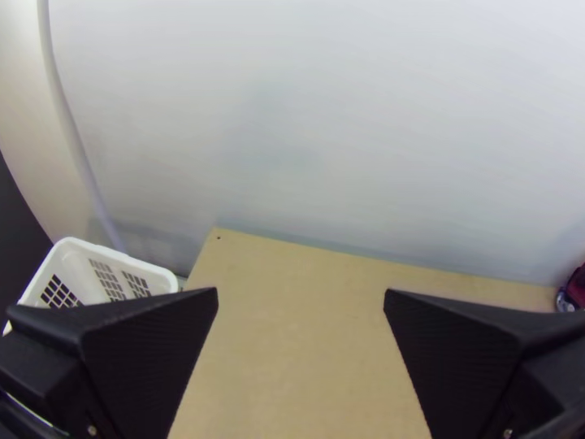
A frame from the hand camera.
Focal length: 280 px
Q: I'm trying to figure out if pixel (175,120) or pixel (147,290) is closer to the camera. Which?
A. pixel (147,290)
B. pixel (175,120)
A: B
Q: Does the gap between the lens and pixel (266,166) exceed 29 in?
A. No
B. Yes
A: A
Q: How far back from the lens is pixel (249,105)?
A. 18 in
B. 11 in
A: A
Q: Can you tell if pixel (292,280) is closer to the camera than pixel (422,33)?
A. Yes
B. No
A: B
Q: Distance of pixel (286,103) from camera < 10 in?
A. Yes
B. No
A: B
